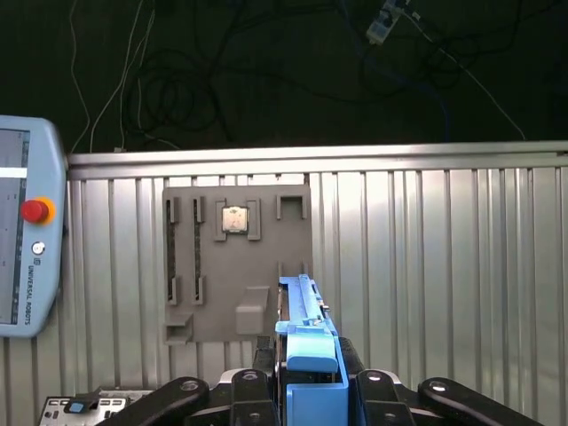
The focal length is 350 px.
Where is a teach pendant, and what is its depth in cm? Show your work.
Location: (23, 240)
Opposite edges: (33, 118), (33, 335)
Apparent size = 335 - 118 = 217 px
Real size ≈ 28.9 cm
Depth = focal length * real size / apparent size = 350 * 28.9 / 217 = 46.6 cm
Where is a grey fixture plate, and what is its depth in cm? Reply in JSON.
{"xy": [235, 257], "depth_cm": 48.5}
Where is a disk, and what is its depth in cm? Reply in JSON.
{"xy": [302, 306], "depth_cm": 17.8}
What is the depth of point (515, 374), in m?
0.493
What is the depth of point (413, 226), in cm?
49.4
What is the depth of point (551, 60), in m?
1.318
